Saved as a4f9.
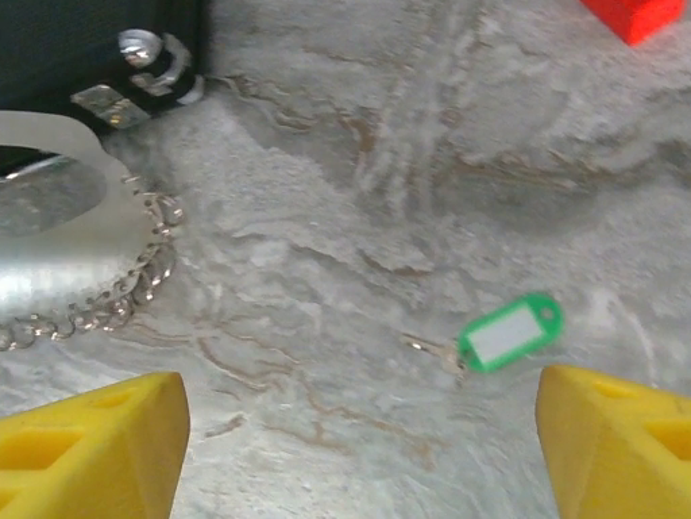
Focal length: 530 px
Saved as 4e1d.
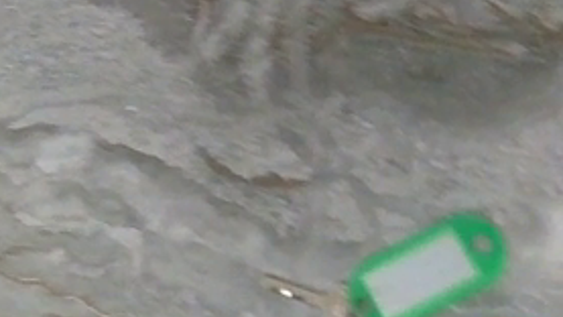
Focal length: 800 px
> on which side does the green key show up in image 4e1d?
right
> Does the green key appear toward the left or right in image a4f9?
right
